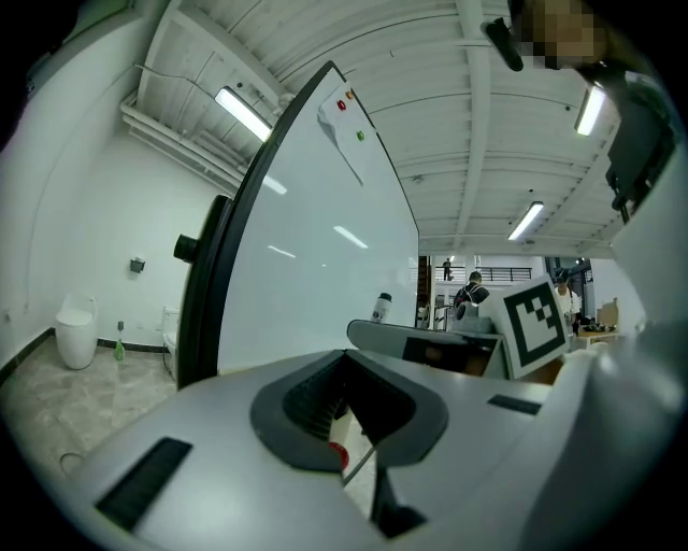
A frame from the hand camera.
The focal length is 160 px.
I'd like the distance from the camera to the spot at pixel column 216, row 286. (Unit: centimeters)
Roughly 14.4 centimeters from the viewpoint.

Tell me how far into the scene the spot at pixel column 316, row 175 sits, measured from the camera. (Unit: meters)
The spot at pixel column 316, row 175 sits about 0.282 meters away.

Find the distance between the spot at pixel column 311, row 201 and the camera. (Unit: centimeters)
27.4 centimeters, roughly.

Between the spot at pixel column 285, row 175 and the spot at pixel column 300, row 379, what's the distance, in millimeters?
It's about 267 millimeters.

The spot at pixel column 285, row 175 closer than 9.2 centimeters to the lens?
no

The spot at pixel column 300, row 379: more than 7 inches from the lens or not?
no

